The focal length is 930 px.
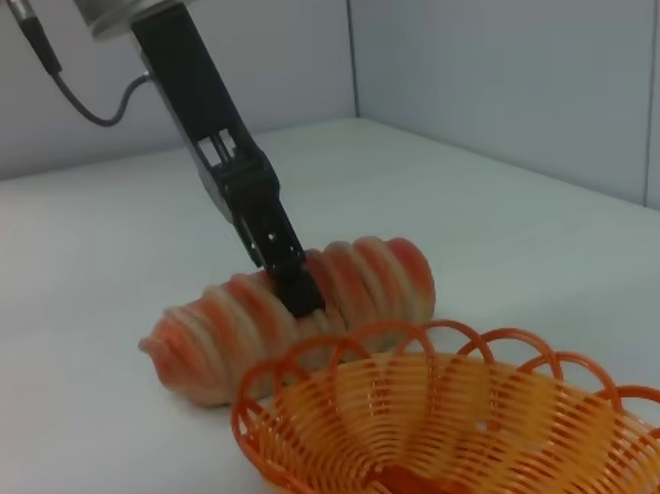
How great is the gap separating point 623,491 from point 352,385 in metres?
0.110

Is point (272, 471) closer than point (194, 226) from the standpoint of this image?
Yes

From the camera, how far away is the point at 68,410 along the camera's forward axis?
44.6 cm

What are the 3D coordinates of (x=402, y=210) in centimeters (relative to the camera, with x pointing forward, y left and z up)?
(68.6, -5.4, 2.7)

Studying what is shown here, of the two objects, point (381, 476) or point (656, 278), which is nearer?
point (381, 476)

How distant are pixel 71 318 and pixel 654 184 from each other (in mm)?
392

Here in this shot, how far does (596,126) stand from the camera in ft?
2.216

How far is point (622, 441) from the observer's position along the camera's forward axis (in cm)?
30.3

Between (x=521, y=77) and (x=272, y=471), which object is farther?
(x=521, y=77)

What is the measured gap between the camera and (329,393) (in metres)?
0.352

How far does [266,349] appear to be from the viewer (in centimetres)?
41.6

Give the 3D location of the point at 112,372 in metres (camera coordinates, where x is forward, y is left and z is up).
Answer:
(0.479, 0.109, -0.064)

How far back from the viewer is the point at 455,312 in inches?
20.01

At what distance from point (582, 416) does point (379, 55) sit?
671 millimetres

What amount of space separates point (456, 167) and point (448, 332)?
322 mm

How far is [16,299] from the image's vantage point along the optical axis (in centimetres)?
58.7

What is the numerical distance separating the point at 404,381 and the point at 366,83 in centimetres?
66.4

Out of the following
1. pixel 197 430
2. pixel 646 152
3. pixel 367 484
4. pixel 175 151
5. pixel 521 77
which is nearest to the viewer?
pixel 367 484

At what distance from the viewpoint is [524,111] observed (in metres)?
0.747

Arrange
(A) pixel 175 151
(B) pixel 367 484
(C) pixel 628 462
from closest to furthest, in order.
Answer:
(C) pixel 628 462, (B) pixel 367 484, (A) pixel 175 151

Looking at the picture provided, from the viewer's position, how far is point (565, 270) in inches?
21.58

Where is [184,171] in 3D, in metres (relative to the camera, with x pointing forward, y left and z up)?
(0.845, 0.128, 0.067)

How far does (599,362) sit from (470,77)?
422mm
